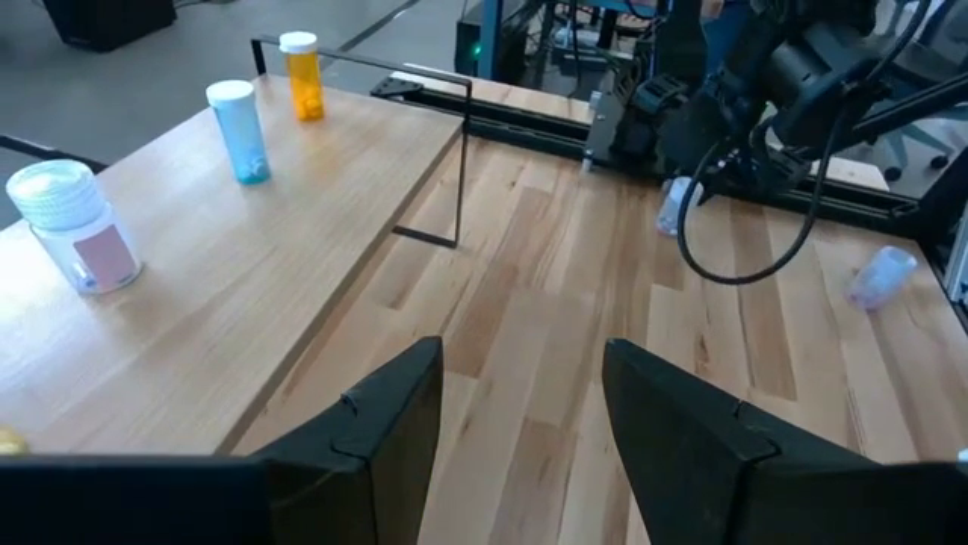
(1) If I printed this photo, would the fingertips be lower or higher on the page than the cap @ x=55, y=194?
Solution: Lower.
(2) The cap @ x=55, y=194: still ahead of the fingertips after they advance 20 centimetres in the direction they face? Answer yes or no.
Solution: No.
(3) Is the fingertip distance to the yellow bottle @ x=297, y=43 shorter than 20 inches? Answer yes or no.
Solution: Yes.
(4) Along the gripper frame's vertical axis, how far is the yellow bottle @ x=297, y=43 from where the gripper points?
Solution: 9.4 centimetres up.
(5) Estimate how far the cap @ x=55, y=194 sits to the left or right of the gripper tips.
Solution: 20.5 centimetres left.
